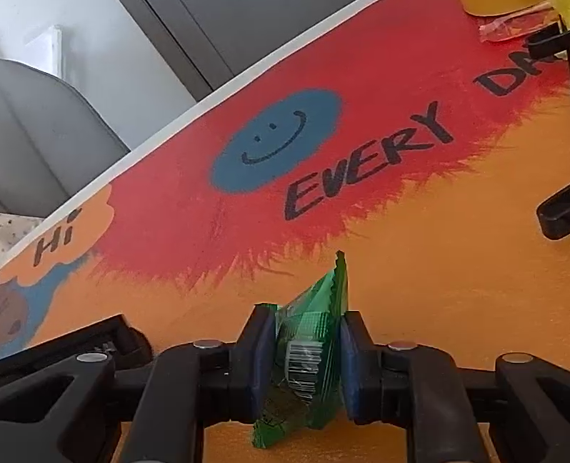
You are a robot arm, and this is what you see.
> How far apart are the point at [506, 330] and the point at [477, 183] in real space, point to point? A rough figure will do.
~7cm
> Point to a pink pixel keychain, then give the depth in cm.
I'd need a view that shows the pink pixel keychain, and this one doesn't.
